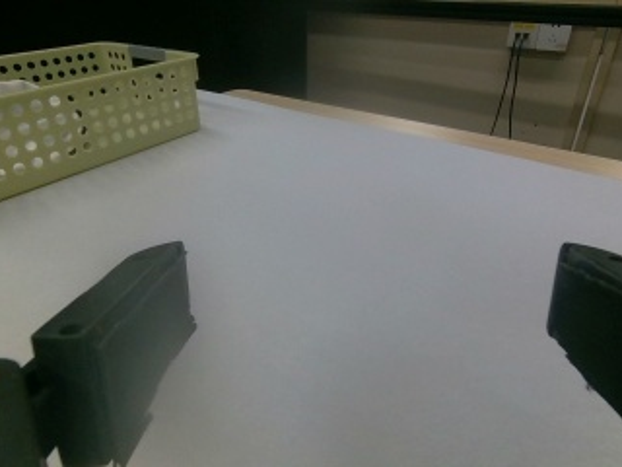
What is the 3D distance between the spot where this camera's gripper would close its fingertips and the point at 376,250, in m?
0.175

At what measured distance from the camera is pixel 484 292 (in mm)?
243

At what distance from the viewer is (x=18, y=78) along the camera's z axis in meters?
0.513

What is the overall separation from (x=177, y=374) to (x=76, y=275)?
11.8 cm

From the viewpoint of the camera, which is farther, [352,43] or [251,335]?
[352,43]

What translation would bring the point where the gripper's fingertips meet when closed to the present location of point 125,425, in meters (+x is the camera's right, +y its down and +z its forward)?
(-0.043, 0.024, -0.045)

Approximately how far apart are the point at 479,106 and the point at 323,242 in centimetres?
133.9

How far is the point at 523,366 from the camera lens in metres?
0.198

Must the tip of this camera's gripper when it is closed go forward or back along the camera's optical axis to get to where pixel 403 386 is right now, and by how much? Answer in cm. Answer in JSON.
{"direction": "forward", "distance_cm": 8.2}

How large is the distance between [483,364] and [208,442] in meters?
0.130

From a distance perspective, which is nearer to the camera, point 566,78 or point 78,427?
point 78,427

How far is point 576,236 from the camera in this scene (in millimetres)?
285

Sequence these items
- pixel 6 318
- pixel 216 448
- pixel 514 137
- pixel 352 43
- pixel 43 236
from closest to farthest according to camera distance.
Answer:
1. pixel 216 448
2. pixel 6 318
3. pixel 43 236
4. pixel 514 137
5. pixel 352 43

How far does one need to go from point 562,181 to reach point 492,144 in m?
0.135

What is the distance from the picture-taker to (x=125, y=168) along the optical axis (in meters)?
0.416

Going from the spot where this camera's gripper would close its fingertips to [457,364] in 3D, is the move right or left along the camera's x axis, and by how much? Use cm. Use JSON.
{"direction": "right", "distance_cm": 5.7}

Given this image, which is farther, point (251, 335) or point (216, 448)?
point (251, 335)

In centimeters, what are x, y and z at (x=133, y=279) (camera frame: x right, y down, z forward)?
(-3.1, 0.8, 7.5)

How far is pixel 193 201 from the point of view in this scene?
35.5 centimetres

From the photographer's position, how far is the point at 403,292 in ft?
0.811

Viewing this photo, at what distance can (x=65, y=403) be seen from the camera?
0.204ft

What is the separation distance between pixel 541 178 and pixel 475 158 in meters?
0.063

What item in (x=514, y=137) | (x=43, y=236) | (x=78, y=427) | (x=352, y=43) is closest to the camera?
(x=78, y=427)

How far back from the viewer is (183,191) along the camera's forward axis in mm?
369

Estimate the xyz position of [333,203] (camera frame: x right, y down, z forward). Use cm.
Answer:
(1.8, -2.4, 34.0)

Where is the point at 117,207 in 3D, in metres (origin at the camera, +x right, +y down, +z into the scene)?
(-0.157, -0.021, 0.351)

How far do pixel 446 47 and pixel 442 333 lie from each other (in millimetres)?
1426
